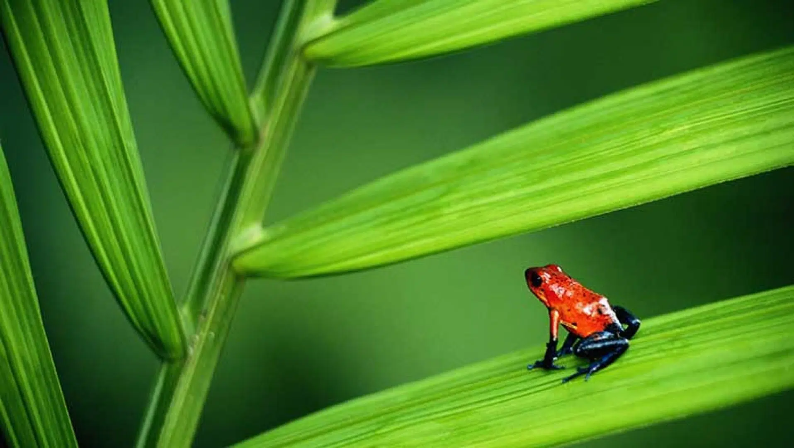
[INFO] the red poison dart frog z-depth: 235 millimeters
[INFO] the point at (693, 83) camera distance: 209 millimeters
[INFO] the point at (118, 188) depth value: 221 millimeters
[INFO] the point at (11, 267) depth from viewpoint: 217 millimeters
